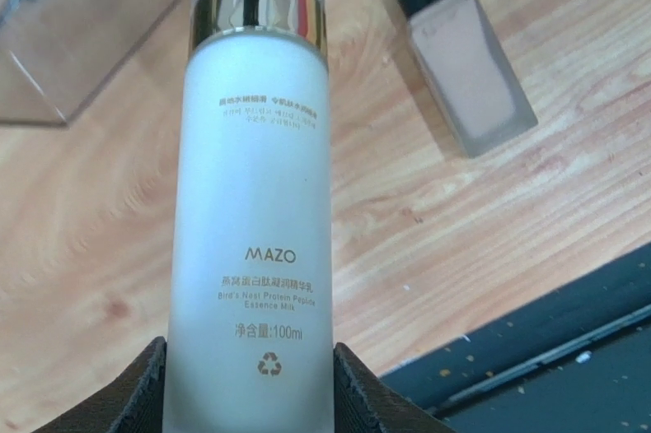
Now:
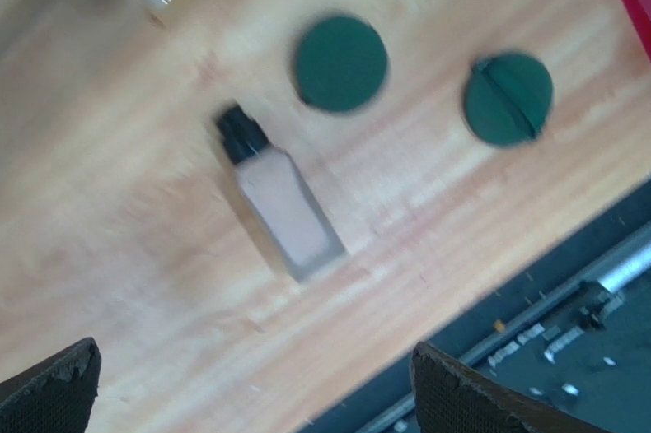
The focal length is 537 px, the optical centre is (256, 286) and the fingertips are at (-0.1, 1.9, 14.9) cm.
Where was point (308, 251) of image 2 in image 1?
[488, 122]
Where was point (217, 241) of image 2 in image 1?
[380, 114]
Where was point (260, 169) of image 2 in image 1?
[438, 15]
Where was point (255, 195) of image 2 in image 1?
[429, 48]
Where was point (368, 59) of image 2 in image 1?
out of view
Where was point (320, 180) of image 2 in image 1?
[515, 41]
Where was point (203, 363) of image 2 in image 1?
[350, 252]
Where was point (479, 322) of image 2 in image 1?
out of view
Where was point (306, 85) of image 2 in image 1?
out of view
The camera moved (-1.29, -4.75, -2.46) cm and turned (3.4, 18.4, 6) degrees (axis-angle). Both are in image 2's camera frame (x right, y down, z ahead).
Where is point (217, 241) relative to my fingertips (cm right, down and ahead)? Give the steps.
Match in image 1: (380, 114)
Lens distortion: small
Without the rotation = (380, 114) rotated by (-3.4, -18.4, -6) degrees = (189, 149)
Parallax in y = 149 - 241 = -92 px
Pixels from centre = 149 - 286 = -137 px
Depth = (focal length * move down - pixels from centre * move ahead) / parallax = (537 * (-4.75) - (-137) * (-2.46)) / (-92) = (-2550.75 - 337.02) / (-92) = -2887.77 / (-92) = 31.4 cm
Right of the camera = (x - centre x) * depth / focal length = (217 - 256) * 31.4 / 537 = -2.3 cm
Down from the camera = (y - centre y) * depth / focal length = (241 - 286) * 31.4 / 537 = -2.6 cm
Offset = (right, down, depth) - fingertips = (-2.3, -2.6, 31.4) - (-0.1, 1.9, 14.9) = (-2.2, -4.5, 16.5) cm
Is that point where the fingertips would close? no
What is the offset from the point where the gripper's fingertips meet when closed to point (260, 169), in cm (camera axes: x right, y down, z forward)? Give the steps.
Match in image 1: (438, 15)
Lens distortion: small
Without the rotation = (438, 15) rotated by (-3.4, -18.4, -6) degrees = (232, 58)
Parallax in y = 58 - 169 = -111 px
Pixels from centre = 58 - 286 = -228 px
Depth = (focal length * move down - pixels from centre * move ahead) / parallax = (537 * (-4.75) - (-228) * (-2.46)) / (-111) = (-2550.75 - 560.88) / (-111) = -3111.63 / (-111) = 28.0 cm
Right of the camera = (x - centre x) * depth / focal length = (260 - 256) * 28.0 / 537 = 0.2 cm
Down from the camera = (y - centre y) * depth / focal length = (169 - 286) * 28.0 / 537 = -6.1 cm
Offset = (right, down, depth) - fingertips = (0.2, -6.1, 28.0) - (-0.1, 1.9, 14.9) = (0.3, -8.0, 13.1) cm
Is that point where the fingertips would close? no
